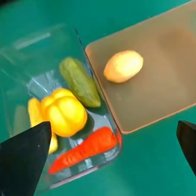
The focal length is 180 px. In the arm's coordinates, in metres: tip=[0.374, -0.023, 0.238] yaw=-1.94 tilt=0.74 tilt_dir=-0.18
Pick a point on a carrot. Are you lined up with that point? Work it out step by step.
Carrot: pixel (85, 148)
Going straight down, the gripper lands at: (128, 152)
Offset right in the picture ≈ -0.074 m
Offset up in the picture ≈ 0.007 m
Picture right, in the arm's axes = (cos(yaw), sin(yaw)) = (cos(-1.94), sin(-1.94)) = (-0.361, -0.933)
Picture up, in the arm's axes = (-sin(yaw), cos(yaw)) = (0.933, -0.361)
Move = offset right × picture right + offset up × picture up = -0.074 × (-0.361, -0.933) + 0.007 × (0.933, -0.361) = (0.033, 0.067) m
Goal = tip + move = (0.374, -0.023) + (0.033, 0.067) = (0.407, 0.044) m
Distance to move = √(0.033² + 0.067²) = 0.075 m
Lined up (within 0.02 m)? 0.075 ≥ 0.02, so no
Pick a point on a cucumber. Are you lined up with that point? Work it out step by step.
Cucumber: pixel (80, 81)
Going straight down, the gripper lands at: (128, 152)
Offset right in the picture ≈ -0.082 m
Offset up in the picture ≈ 0.126 m
Picture right, in the arm's axes = (cos(yaw), sin(yaw)) = (cos(-1.94), sin(-1.94)) = (-0.361, -0.933)
Picture up, in the arm's axes = (-sin(yaw), cos(yaw)) = (0.933, -0.361)
Move = offset right × picture right + offset up × picture up = -0.082 × (-0.361, -0.933) + 0.126 × (0.933, -0.361) = (0.147, 0.031) m
Goal = tip + move = (0.374, -0.023) + (0.147, 0.031) = (0.521, 0.008) m
Distance to move = √(0.147² + 0.031²) = 0.150 m
Lined up (within 0.02 m)? 0.150 ≥ 0.02, so no
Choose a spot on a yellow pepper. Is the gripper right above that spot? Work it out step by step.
Yellow pepper: pixel (65, 111)
Going straight down, the gripper lands at: (128, 152)
Offset right in the picture ≈ -0.097 m
Offset up in the picture ≈ 0.061 m
Picture right, in the arm's axes = (cos(yaw), sin(yaw)) = (cos(-1.94), sin(-1.94)) = (-0.361, -0.933)
Picture up, in the arm's axes = (-sin(yaw), cos(yaw)) = (0.933, -0.361)
Move = offset right × picture right + offset up × picture up = -0.097 × (-0.361, -0.933) + 0.061 × (0.933, -0.361) = (0.092, 0.068) m
Goal = tip + move = (0.374, -0.023) + (0.092, 0.068) = (0.466, 0.045) m
Distance to move = √(0.092² + 0.068²) = 0.114 m
Lined up (within 0.02 m)? 0.114 ≥ 0.02, so no
